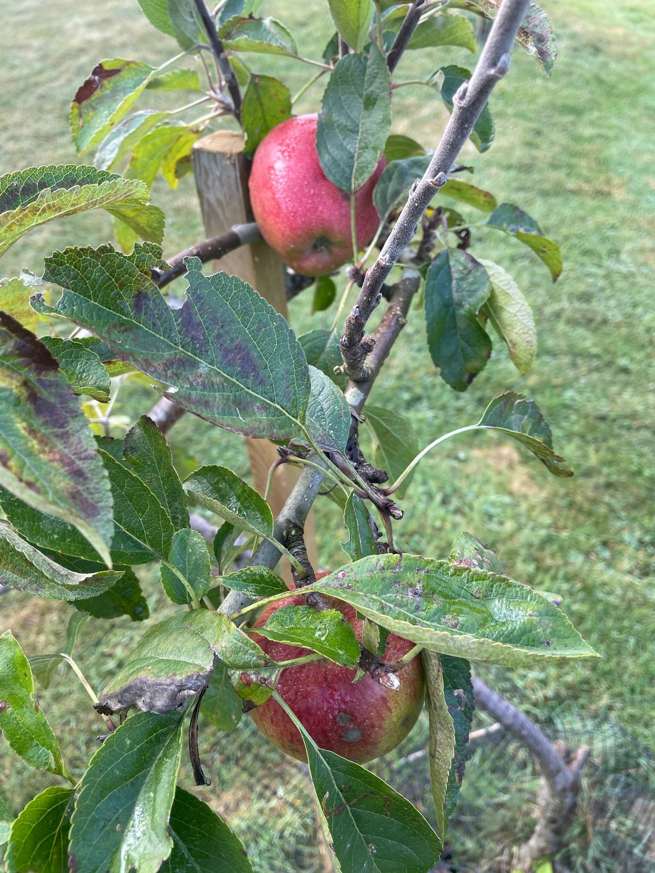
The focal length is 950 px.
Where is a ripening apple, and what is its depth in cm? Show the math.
Location: (338, 698)
Edge pixels: (279, 683), (417, 715)
Size in pixels = √((417 - 279)² + (715 - 683)²) = 142 px
True size ≈ 5.5 cm
Depth = focal length · true size / size in pixels = 950 · 5.5 / 142 = 36.8 cm
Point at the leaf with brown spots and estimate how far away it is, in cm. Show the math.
Location: (189, 338)
Edge pixels: (47, 259), (307, 406)
Size in pixels = √((307 - 47)² + (406 - 259)²) = 299 px
True size ≈ 10.3 cm
Depth = focal length · true size / size in pixels = 950 · 10.3 / 299 = 32.7 cm
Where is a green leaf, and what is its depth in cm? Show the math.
Location: (456, 609)
Edge pixels: (307, 589), (592, 649)
Size in pixels = √((592 - 307)² + (649 - 589)²) = 291 px
True size ≈ 9.1 cm
Depth = focal length · true size / size in pixels = 950 · 9.1 / 291 = 29.7 cm
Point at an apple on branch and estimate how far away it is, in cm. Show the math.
Location: (307, 202)
Edge pixels: (272, 130), (338, 266)
Size in pixels = √((338 - 272)² + (266 - 130)²) = 151 px
True size ≈ 8.4 cm
Depth = focal length · true size / size in pixels = 950 · 8.4 / 151 = 52.8 cm
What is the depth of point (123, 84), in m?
0.52
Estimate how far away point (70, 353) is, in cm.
31.6
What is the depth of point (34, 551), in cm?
30.9
